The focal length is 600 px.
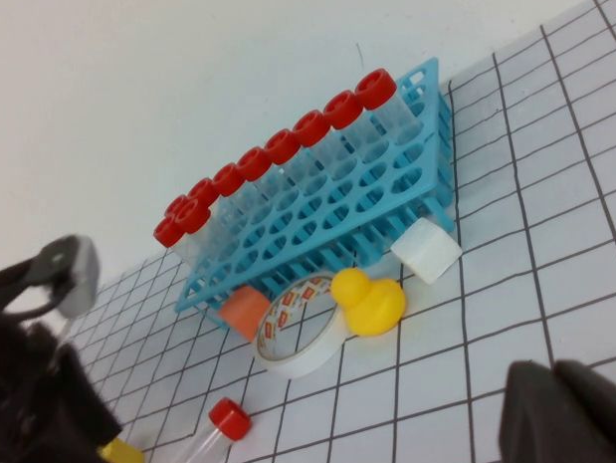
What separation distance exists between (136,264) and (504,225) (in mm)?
534

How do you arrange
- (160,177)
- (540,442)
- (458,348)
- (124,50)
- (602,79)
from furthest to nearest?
(160,177), (124,50), (602,79), (458,348), (540,442)

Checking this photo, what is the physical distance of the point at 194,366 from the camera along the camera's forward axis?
0.515 m

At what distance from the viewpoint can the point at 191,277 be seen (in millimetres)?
528

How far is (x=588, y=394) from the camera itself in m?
0.097

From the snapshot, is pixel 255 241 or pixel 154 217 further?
pixel 154 217

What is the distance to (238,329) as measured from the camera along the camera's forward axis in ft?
1.553

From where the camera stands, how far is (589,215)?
35.7cm

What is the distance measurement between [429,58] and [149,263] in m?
0.417

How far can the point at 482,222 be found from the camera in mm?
412

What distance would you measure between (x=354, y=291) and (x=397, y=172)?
3.88 inches

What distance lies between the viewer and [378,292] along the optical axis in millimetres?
392

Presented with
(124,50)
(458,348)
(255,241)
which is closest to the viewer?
(458,348)

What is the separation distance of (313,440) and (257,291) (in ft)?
0.463

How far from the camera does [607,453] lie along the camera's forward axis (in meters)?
0.081

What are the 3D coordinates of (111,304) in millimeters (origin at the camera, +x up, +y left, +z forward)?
(-91, 244, 746)

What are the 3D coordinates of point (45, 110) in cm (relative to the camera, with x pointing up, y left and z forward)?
(13.5, 29.1, 67.0)

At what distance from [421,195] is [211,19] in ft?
1.002

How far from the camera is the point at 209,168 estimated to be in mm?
693

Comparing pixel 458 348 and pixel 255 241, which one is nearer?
pixel 458 348

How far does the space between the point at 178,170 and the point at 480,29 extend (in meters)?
0.358

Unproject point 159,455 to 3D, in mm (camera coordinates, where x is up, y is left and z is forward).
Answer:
(-171, 113, 457)
